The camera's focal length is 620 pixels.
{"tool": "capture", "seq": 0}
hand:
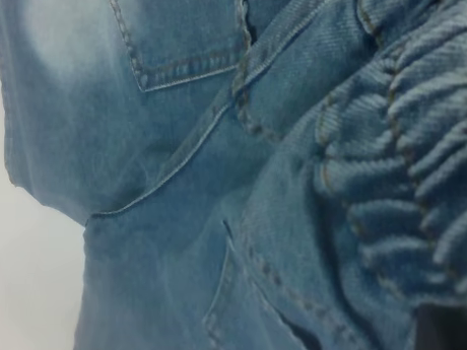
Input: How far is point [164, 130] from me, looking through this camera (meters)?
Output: 0.342 m
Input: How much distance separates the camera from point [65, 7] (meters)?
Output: 0.394 m
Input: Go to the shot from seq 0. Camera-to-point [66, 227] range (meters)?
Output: 0.500 m
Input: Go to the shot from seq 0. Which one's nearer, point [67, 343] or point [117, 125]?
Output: point [117, 125]
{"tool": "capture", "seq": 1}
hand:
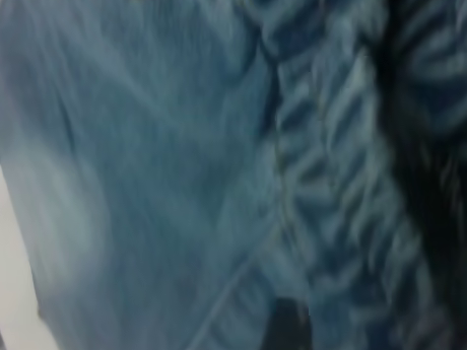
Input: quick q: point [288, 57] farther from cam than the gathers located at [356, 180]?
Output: yes
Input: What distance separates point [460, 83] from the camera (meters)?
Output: 0.121 m
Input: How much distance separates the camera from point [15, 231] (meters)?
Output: 0.633 m
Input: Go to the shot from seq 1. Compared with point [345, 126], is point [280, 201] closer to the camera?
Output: no
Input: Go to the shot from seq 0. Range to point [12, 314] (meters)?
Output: 0.661 m
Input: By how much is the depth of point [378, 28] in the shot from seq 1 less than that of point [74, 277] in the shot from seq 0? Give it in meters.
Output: 0.375 m
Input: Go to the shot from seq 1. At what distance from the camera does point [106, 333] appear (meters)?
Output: 0.350 m
